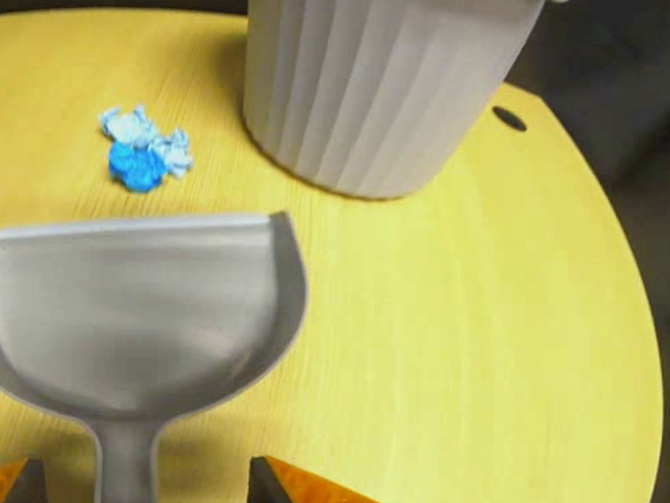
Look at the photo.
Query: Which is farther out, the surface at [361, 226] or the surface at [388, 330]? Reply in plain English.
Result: Of the surface at [361, 226] and the surface at [388, 330], the one with the larger depth is the surface at [361, 226].
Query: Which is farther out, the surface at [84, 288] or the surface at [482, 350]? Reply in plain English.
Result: Of the surface at [84, 288] and the surface at [482, 350], the one with the larger depth is the surface at [482, 350].
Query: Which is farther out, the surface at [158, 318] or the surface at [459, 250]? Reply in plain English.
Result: Of the surface at [158, 318] and the surface at [459, 250], the one with the larger depth is the surface at [459, 250].
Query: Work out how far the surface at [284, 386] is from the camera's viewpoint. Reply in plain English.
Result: The surface at [284, 386] is at a depth of 241 mm.
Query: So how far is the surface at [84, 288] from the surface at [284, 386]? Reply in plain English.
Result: As the crow flies, the surface at [84, 288] to the surface at [284, 386] is 139 mm.
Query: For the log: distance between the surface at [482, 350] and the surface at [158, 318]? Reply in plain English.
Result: The surface at [482, 350] and the surface at [158, 318] sit about 233 mm from each other.
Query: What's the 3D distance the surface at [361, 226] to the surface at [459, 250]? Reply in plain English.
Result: The 3D distance between the surface at [361, 226] and the surface at [459, 250] comes to 91 mm.
